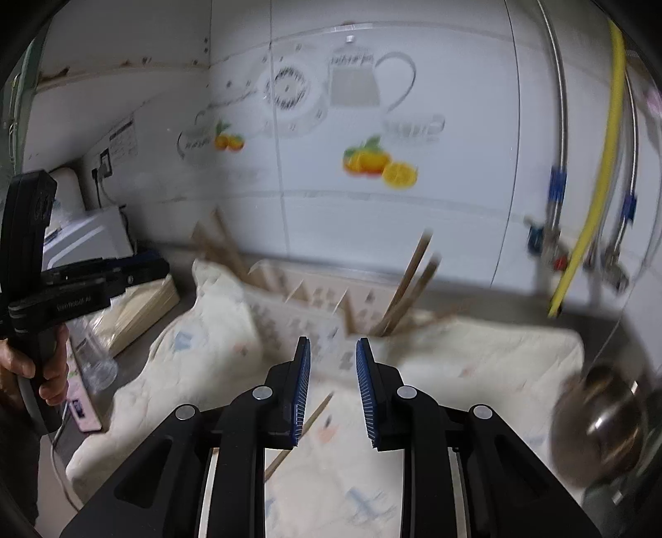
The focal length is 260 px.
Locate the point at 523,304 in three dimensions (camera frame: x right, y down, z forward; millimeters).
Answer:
(284, 34, 296)

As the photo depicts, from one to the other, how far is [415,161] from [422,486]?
12.70 inches

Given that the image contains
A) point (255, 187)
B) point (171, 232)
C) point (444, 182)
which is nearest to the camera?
point (444, 182)

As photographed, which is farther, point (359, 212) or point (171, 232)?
point (171, 232)

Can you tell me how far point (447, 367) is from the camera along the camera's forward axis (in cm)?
34.3

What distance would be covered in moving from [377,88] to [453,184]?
15.5 centimetres

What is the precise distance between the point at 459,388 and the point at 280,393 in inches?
12.86

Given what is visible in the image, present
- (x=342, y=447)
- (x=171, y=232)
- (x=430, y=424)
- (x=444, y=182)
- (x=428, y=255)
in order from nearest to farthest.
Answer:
(x=430, y=424) → (x=342, y=447) → (x=444, y=182) → (x=428, y=255) → (x=171, y=232)

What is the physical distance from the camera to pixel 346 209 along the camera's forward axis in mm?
351

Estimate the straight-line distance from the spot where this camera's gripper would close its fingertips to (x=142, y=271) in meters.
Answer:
0.159

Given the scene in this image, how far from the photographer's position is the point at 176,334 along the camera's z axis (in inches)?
15.95

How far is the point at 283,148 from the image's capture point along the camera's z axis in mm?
330

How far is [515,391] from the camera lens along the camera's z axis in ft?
0.930

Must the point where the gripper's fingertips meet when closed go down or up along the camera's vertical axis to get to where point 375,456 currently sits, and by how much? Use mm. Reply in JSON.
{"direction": "down", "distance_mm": 168}

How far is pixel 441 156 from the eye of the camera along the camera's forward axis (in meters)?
0.266

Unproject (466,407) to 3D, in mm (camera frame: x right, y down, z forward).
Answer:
(187, 172, 284)

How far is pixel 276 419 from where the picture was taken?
69 millimetres

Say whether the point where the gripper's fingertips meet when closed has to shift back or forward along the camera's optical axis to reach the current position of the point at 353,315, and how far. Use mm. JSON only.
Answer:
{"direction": "forward", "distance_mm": 199}

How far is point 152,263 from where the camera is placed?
6.69 inches

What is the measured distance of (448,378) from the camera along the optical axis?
32.9cm

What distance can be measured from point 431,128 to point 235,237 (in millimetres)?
375

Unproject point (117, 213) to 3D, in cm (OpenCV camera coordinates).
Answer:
(-50.6, -16.2, 43.2)

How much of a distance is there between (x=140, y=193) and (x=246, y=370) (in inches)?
20.65

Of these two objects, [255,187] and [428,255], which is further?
[255,187]

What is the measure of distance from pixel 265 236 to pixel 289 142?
0.558 ft

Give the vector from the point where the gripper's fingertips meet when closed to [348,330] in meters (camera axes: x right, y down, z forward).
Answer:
(0.019, 0.016, 0.147)

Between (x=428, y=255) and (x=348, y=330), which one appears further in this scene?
(x=428, y=255)
